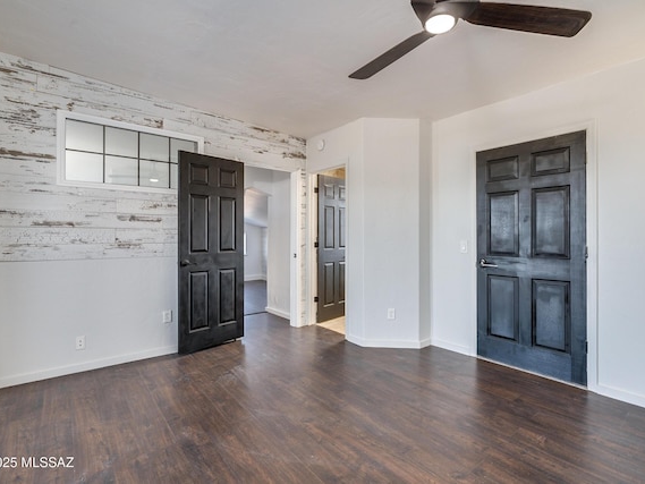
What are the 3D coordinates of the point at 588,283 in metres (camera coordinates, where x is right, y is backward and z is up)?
(2.19, -2.64, -0.34)

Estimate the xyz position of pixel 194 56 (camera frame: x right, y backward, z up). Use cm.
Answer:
(-97, -261, 142)

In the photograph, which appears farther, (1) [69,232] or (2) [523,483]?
(1) [69,232]

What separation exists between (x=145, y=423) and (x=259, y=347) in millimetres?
1563

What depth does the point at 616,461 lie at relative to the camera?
178 cm

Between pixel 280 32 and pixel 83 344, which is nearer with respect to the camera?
pixel 280 32

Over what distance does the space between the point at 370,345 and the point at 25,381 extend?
3.09m

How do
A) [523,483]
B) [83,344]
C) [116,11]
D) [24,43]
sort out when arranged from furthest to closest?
[83,344] > [24,43] > [116,11] > [523,483]

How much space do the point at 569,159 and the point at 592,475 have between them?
7.52ft

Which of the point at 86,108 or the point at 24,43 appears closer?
the point at 24,43

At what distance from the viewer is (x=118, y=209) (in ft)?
10.8

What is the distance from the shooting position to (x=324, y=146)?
4.37m

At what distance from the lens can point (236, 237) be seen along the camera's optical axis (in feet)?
12.9

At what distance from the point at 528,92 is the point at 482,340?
7.94 feet

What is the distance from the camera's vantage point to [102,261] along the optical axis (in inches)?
126

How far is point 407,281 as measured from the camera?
3.72m

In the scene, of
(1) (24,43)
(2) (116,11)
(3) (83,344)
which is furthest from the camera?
(3) (83,344)

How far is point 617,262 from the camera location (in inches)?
98.2

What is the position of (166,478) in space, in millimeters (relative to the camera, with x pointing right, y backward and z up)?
(-793, -1752, -1209)

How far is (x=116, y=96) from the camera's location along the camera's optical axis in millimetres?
3242

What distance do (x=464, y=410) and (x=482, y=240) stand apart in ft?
5.55

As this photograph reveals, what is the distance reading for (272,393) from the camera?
8.73 feet

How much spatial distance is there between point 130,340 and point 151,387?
748mm
